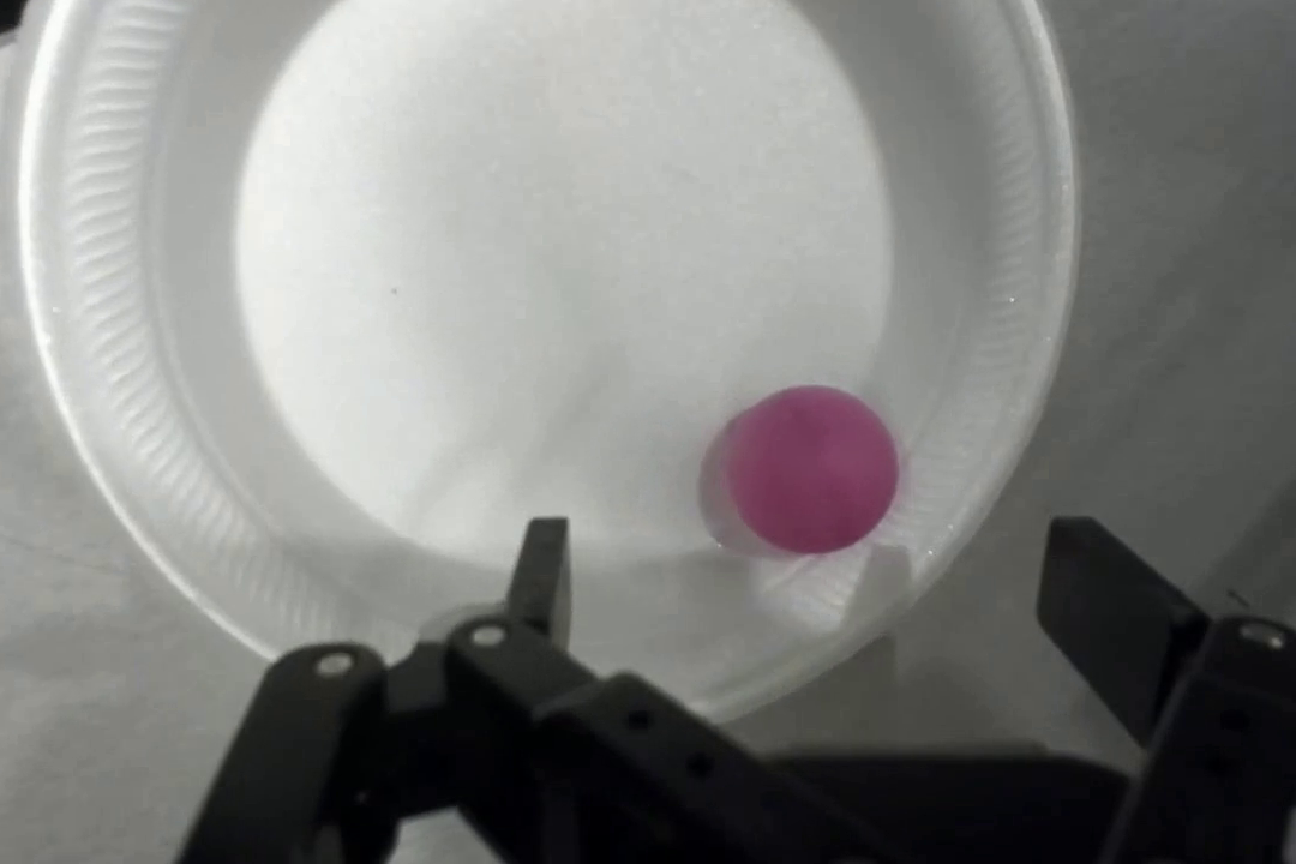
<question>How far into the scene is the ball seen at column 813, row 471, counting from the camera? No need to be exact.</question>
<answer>About 21 centimetres.</answer>
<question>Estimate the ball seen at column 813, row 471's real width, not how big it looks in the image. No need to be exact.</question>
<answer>About 4 centimetres.</answer>
